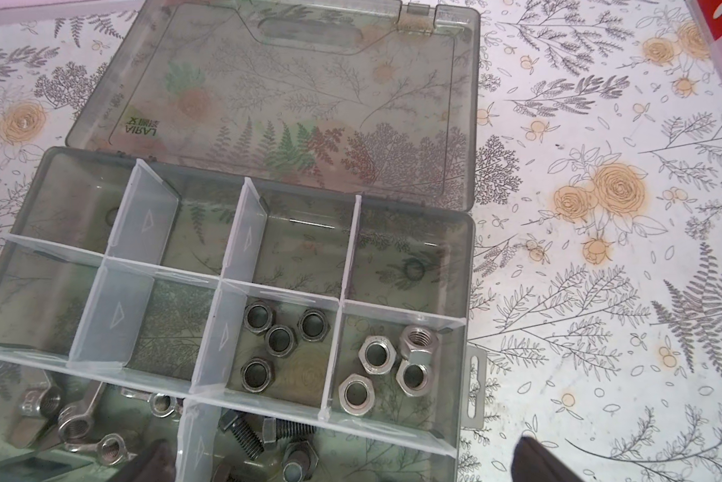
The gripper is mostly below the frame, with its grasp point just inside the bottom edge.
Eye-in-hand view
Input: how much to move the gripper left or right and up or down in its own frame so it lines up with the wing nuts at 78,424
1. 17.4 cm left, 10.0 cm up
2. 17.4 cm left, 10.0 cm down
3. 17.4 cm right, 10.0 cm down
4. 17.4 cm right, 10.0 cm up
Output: 2.
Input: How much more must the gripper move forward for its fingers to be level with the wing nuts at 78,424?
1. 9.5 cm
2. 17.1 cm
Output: 1.
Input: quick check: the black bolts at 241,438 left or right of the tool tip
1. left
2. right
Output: 1.
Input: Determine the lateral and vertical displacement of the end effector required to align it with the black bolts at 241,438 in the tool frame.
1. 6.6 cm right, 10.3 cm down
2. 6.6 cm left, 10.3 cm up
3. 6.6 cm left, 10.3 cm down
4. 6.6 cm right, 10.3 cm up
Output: 3.
